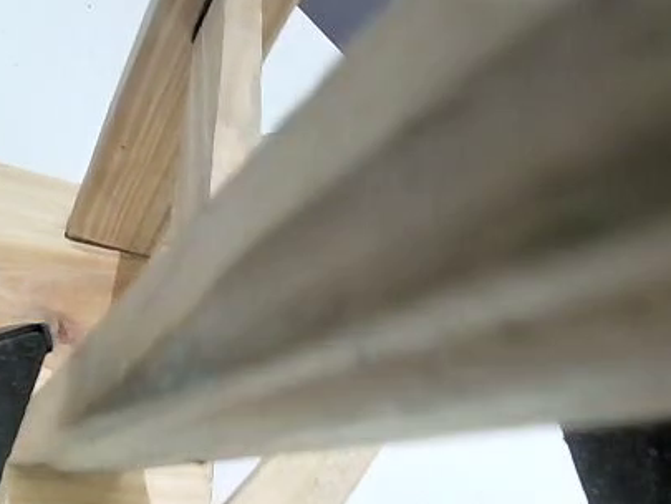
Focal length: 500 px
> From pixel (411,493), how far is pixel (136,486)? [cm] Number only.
13.1
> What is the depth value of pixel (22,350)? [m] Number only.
0.083
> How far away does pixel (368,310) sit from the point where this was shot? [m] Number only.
0.062
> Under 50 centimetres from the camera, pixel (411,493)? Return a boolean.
True
